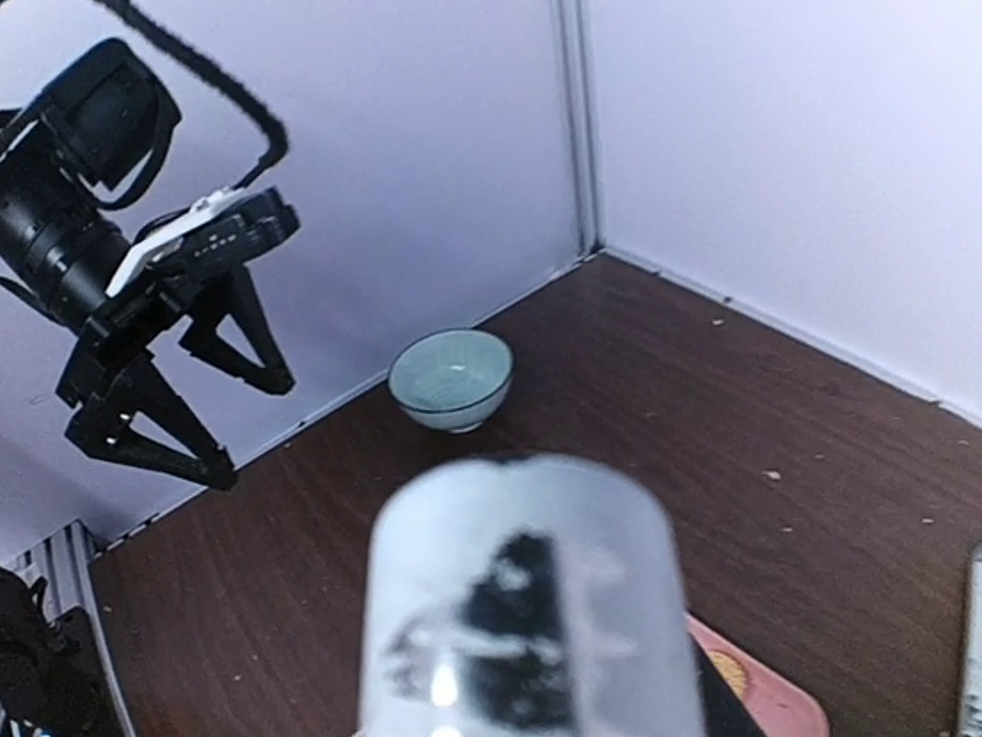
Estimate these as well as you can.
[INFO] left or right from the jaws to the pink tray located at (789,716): right
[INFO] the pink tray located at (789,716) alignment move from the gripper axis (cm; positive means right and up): [14.6, -25.4]
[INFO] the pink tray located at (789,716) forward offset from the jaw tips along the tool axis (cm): 12.2
